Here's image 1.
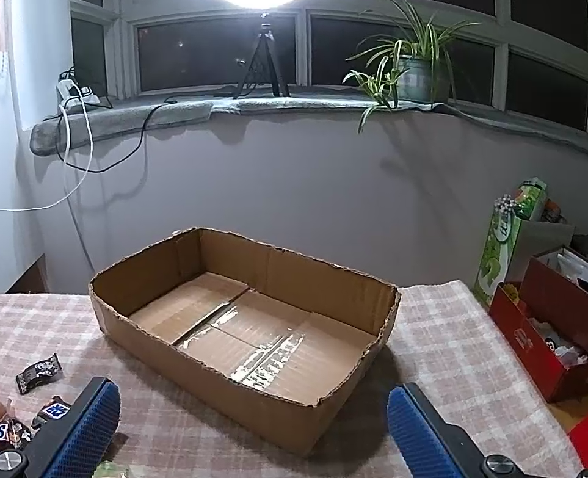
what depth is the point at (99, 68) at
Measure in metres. 1.204
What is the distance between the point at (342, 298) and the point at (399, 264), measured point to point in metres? 0.545
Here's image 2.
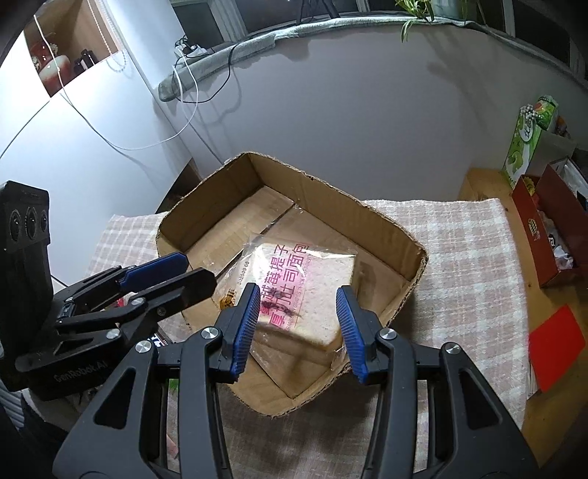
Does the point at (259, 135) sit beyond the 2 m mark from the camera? no
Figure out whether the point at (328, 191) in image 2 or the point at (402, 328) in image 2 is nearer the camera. point at (402, 328) in image 2
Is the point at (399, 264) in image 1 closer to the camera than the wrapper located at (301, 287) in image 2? no
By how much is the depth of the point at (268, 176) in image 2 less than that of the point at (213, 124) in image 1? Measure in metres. 0.426
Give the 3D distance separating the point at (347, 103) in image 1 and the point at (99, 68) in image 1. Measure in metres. 1.041
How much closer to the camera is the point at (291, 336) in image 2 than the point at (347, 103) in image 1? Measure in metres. 0.547
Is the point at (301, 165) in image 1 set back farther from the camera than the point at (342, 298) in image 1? yes
